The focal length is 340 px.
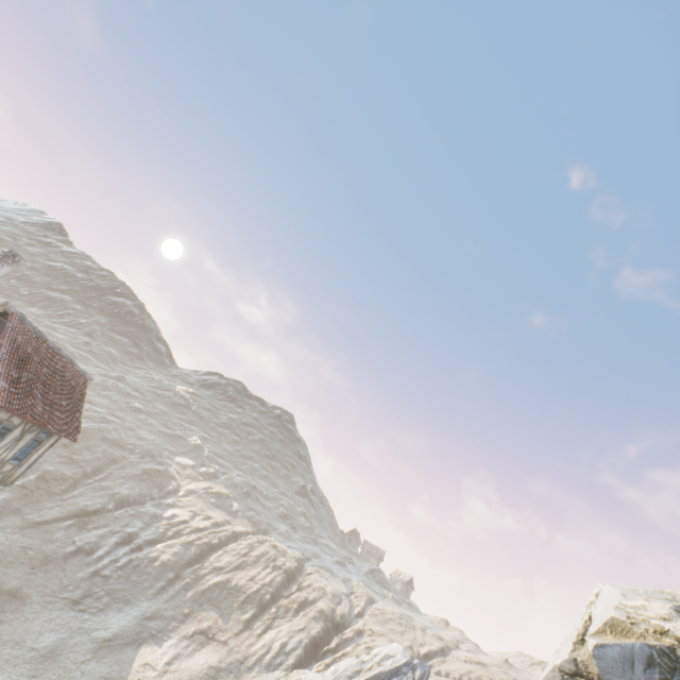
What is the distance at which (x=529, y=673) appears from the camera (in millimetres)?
45750

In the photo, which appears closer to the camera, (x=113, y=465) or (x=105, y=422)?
(x=113, y=465)

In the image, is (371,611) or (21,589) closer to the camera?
(21,589)

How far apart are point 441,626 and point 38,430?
219 feet

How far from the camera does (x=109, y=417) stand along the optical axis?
187ft

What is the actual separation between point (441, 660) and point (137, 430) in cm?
5510

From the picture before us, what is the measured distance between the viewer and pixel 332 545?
75250 millimetres

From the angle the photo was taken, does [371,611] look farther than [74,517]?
Yes

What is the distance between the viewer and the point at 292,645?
31734mm

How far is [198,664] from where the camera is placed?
26875 mm

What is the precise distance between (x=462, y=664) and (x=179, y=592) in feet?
107

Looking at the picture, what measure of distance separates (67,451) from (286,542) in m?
34.4

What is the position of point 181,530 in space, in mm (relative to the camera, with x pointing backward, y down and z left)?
(-41219, 23121, 19257)

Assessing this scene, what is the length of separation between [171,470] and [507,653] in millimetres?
65413

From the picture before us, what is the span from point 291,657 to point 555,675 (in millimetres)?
23002

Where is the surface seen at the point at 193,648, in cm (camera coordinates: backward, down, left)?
(-2820, 2560, 1212)

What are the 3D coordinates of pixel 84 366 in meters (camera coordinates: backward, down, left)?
(-72.50, 5.55, 54.49)

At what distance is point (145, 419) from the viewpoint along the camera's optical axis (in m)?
66.8

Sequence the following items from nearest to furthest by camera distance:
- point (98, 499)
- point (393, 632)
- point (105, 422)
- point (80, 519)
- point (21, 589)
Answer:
point (21, 589)
point (80, 519)
point (98, 499)
point (393, 632)
point (105, 422)

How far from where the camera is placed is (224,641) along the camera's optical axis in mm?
30031

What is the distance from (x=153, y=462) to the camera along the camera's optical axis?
52.3 meters

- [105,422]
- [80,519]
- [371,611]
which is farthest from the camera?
[105,422]

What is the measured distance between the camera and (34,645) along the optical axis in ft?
73.7
